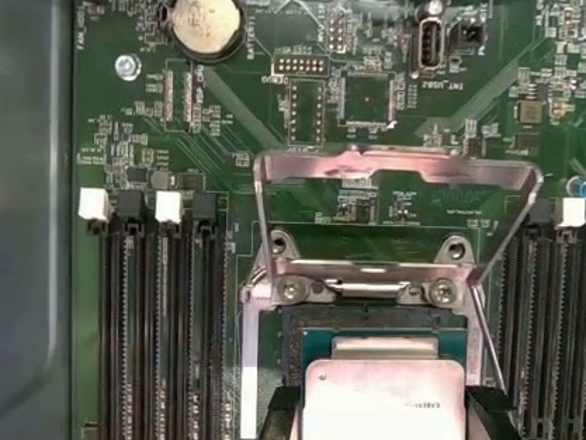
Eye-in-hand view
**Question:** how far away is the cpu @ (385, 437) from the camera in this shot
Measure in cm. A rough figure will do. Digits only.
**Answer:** 15

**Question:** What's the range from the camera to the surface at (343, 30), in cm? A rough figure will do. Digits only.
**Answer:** 17

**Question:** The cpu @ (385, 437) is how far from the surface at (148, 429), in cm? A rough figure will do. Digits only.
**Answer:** 8

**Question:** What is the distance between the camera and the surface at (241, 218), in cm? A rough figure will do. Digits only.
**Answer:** 18

